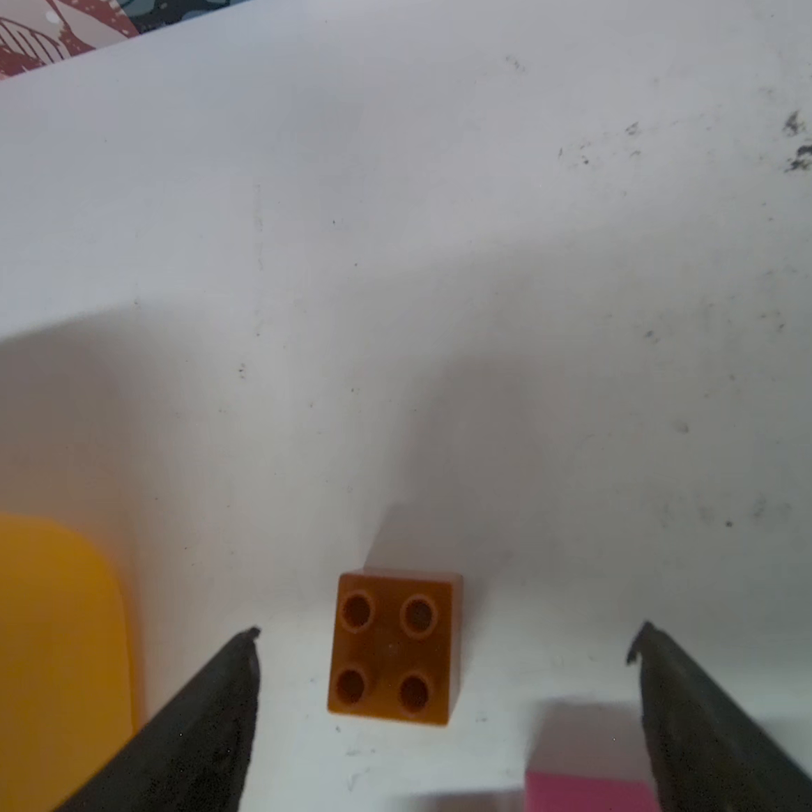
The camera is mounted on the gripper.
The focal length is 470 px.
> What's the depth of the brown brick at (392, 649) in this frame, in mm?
120mm
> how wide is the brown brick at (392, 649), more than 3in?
no
